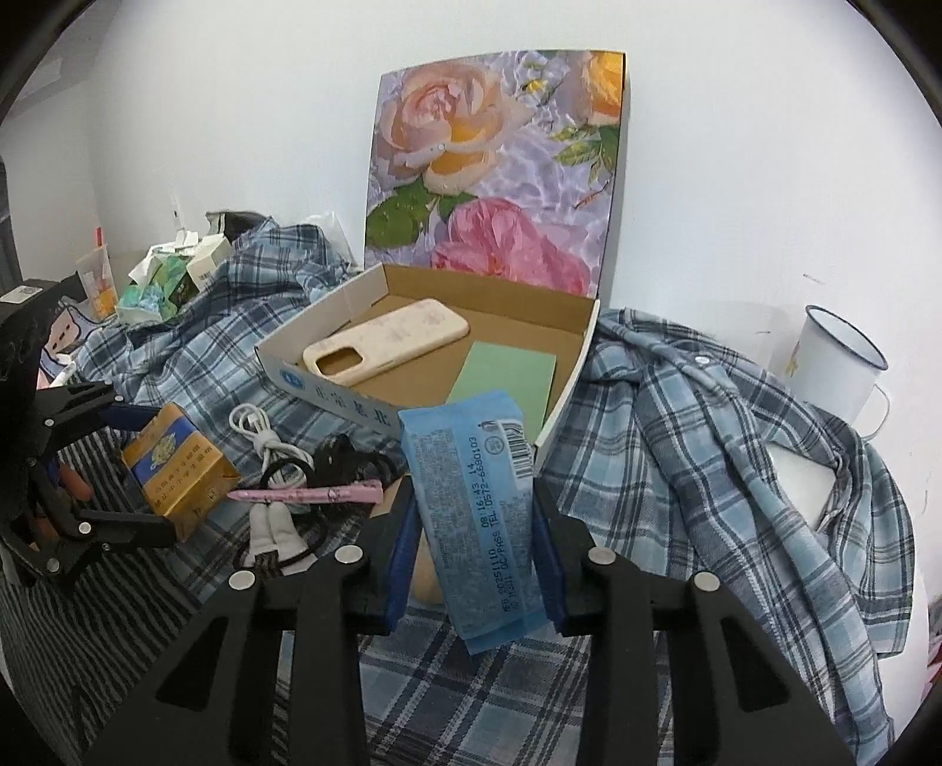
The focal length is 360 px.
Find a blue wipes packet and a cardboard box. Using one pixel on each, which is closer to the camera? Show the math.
Blue wipes packet: at (469, 456), depth ≈ 10.3 cm
Cardboard box: at (505, 312), depth ≈ 34.0 cm
Comparison: 10.3 < 34.0
Answer: blue wipes packet
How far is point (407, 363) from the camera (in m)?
0.296
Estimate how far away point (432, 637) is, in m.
0.138
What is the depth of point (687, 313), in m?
0.351
